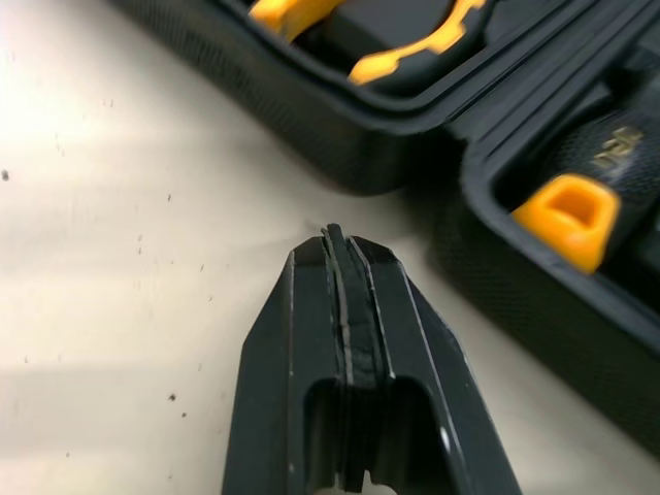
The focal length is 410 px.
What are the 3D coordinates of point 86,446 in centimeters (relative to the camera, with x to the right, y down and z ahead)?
(-4.7, 3.9, 7.9)

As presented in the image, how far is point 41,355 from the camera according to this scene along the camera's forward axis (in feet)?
0.286

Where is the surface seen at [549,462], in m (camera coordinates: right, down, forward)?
(0.046, 0.045, 0.084)

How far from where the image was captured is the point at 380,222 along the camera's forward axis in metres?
0.109

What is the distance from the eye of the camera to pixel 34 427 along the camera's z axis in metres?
0.080

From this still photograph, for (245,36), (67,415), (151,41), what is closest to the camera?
(67,415)

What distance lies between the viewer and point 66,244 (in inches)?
3.96

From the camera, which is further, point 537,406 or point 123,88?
point 123,88

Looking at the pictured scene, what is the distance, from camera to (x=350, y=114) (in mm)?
94

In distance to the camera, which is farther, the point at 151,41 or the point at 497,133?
the point at 151,41

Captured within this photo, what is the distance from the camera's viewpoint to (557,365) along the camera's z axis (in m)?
0.092

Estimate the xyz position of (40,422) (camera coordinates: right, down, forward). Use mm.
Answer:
(-57, 35, 81)

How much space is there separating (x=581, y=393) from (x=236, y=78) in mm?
122

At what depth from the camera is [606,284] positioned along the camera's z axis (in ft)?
0.262

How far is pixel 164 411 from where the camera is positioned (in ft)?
0.271

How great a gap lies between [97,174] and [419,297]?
9.4 centimetres

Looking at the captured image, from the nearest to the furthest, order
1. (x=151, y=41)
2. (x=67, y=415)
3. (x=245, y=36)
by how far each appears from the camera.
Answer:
(x=67, y=415), (x=245, y=36), (x=151, y=41)

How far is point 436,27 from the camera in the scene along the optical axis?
0.372ft

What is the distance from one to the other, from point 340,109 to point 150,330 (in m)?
0.067

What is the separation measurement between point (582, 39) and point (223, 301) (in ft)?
0.420

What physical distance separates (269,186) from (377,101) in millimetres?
37

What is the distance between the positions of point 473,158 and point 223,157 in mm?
66

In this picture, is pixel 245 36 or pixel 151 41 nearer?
pixel 245 36
